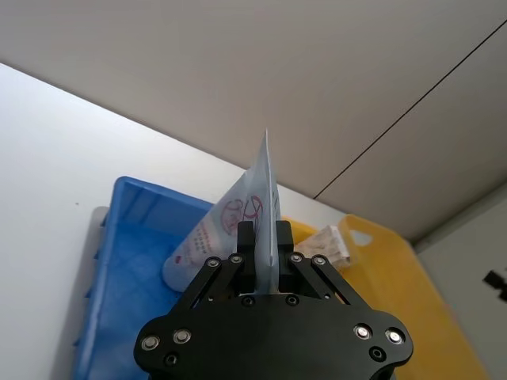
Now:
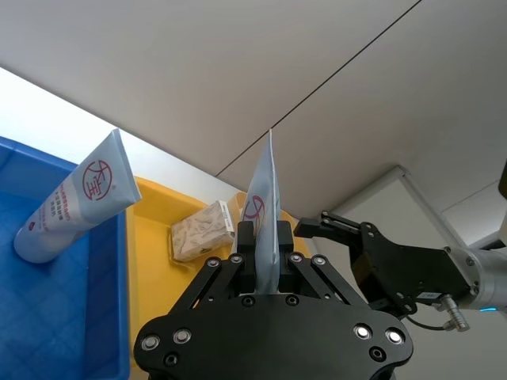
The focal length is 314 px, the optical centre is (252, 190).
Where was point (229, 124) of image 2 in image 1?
[328, 147]
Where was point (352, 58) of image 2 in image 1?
[460, 62]
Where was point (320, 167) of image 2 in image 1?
[426, 181]
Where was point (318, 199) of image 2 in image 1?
[424, 215]
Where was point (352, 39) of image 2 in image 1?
[459, 43]
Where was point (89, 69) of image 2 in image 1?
[203, 114]
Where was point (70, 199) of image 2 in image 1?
[211, 235]
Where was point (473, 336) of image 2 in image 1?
out of view
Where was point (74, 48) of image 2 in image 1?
[191, 98]
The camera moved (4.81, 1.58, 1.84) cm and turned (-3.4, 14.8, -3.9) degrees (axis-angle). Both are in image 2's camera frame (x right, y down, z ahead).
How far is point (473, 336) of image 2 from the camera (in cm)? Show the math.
Match in image 1: out of view, so can't triangulate
Depth ≈ 79.0 cm
